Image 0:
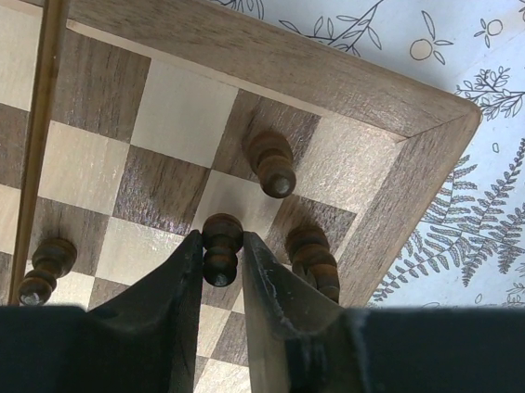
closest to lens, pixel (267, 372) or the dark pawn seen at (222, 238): Pixel (267, 372).
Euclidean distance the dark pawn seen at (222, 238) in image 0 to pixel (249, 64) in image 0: 2.3 in.
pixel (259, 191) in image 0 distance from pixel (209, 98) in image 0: 1.6 in.
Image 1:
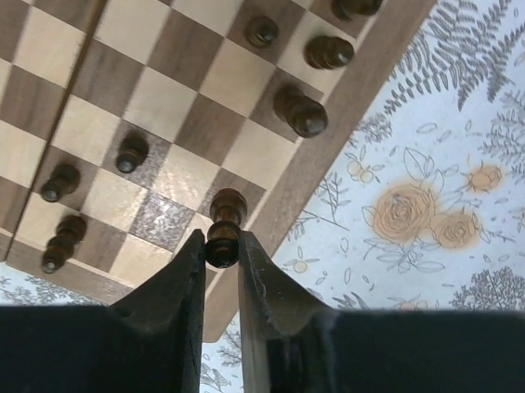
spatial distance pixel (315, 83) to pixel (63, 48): 5.1 in.
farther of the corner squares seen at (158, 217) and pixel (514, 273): Pixel (514, 273).
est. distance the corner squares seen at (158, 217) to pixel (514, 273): 10.1 in.
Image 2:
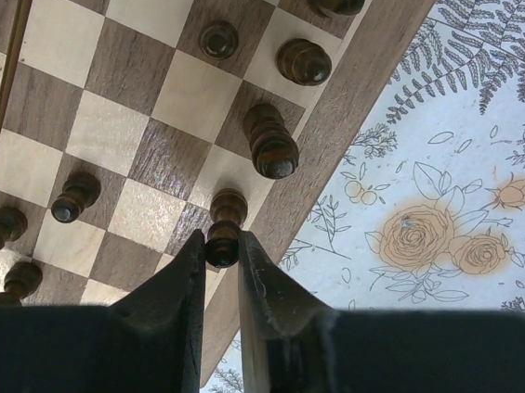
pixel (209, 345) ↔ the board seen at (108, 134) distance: 5.1 in.
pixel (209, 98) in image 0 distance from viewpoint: 5.2 in.
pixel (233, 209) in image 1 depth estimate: 6.7 in.
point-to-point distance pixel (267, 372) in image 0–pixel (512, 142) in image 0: 6.3 in.
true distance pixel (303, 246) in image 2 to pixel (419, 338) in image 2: 7.8 in.
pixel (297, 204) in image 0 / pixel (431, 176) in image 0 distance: 2.0 in.
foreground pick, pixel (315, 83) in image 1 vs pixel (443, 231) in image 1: Pixel (315, 83) in image 1.
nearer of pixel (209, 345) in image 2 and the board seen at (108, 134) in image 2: The board seen at (108, 134) in image 2.
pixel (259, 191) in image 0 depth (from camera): 5.9 in.
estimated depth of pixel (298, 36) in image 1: 8.0 in.
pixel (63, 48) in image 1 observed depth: 7.5 in.
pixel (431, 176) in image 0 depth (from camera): 6.1 in.
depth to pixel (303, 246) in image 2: 9.1 in.
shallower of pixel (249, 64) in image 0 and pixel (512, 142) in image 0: Pixel (249, 64) in image 0.
